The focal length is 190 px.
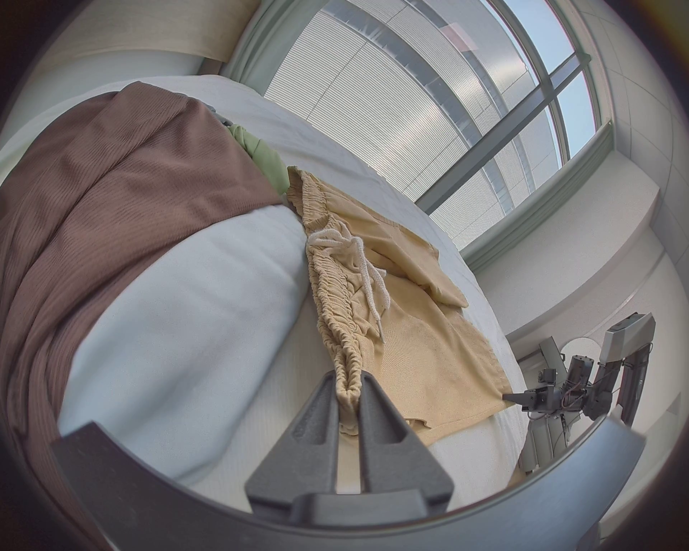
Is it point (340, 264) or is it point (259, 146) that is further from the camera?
point (259, 146)

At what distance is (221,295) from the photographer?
0.093 metres

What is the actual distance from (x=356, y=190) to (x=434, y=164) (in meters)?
1.116

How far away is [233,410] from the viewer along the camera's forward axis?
0.267ft

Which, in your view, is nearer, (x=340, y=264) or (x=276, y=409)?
(x=276, y=409)

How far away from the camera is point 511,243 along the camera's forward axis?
59.33 inches

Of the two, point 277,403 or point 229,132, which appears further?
point 229,132

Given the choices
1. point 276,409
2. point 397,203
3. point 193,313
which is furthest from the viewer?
point 397,203

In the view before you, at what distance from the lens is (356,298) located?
142 millimetres

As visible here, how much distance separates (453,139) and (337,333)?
1.544 metres

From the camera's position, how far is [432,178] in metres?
1.248

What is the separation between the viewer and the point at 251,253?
0.395ft

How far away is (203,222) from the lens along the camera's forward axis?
0.333 ft

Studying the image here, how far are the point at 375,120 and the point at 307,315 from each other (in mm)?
1254

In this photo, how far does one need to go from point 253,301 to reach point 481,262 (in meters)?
2.188

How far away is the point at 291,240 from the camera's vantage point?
0.530 feet

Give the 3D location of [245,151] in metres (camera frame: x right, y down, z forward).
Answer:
(-0.111, -0.142, 0.172)

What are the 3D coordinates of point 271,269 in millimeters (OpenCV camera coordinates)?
(-53, -5, 132)

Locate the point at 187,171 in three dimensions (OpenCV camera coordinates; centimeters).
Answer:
(-12.0, -8.0, 10.4)

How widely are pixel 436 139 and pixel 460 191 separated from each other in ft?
1.502

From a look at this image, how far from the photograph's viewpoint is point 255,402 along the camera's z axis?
9.9 cm

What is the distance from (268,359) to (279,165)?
0.678 feet

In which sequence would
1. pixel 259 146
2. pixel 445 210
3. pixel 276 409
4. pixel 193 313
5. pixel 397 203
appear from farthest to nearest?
pixel 445 210 → pixel 397 203 → pixel 259 146 → pixel 276 409 → pixel 193 313
